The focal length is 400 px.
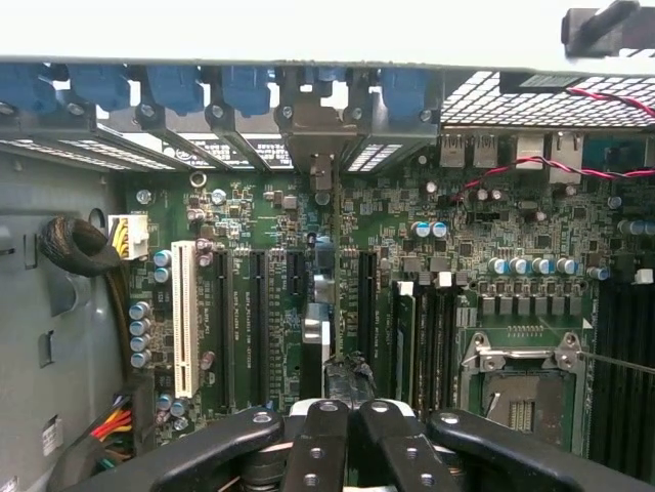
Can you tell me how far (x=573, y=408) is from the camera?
0.243m

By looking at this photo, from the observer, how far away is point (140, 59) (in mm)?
78

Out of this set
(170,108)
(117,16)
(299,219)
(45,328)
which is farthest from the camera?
(299,219)

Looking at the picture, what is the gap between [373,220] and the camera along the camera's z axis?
0.757 ft

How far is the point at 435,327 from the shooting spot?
234 millimetres

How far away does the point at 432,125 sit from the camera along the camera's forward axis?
12.0cm

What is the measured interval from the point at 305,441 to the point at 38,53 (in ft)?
0.317

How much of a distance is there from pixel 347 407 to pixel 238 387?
14.0 cm

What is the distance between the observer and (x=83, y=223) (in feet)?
0.599

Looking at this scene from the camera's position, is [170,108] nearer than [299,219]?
Yes

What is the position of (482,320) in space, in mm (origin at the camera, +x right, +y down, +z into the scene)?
(92, 41, 237)

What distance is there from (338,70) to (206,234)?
0.142 meters

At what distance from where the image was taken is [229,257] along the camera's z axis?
0.739 feet

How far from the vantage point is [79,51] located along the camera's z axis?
7.7cm

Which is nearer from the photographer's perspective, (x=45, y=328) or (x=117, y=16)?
(x=117, y=16)

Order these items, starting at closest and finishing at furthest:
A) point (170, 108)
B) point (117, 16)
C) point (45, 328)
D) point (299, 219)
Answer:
point (117, 16) → point (170, 108) → point (45, 328) → point (299, 219)

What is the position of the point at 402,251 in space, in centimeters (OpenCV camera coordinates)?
(4.4, 0.1, 23.2)

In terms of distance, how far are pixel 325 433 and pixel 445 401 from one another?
166 millimetres

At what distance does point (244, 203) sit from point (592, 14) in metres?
0.180

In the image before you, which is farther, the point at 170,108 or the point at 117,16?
the point at 170,108

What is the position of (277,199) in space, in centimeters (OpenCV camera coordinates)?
(-2.7, -2.9, 22.7)

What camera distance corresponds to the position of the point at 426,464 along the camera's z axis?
81mm

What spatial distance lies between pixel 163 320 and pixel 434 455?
18.7 centimetres
